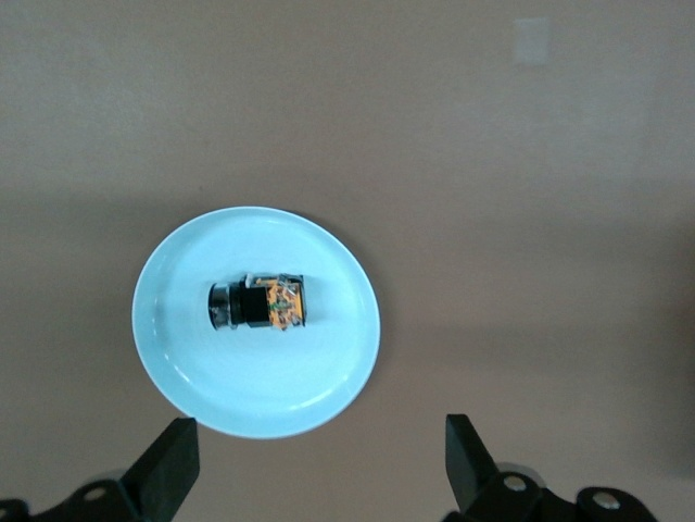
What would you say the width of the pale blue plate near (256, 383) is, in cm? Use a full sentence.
To fit around the pale blue plate near (256, 383), the fingers should spread 18.5 cm.
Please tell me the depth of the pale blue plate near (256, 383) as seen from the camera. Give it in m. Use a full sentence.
Seen from the camera, the pale blue plate near (256, 383) lies at a depth of 0.343 m.
